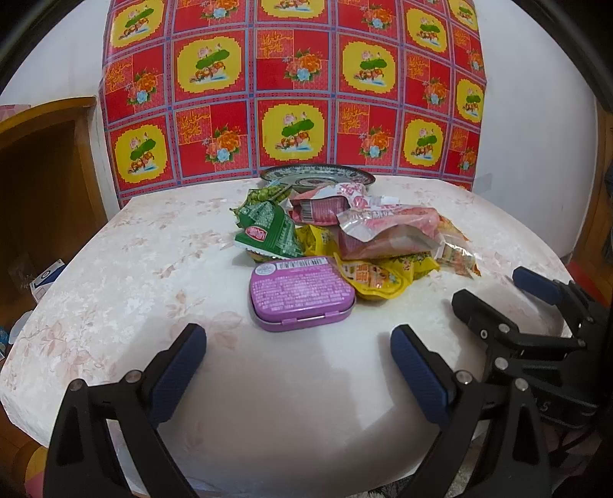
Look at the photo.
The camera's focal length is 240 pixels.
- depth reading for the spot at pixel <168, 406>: 0.07 meters
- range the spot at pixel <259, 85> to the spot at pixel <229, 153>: 0.14 meters
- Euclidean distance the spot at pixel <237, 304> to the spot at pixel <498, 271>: 0.23 meters
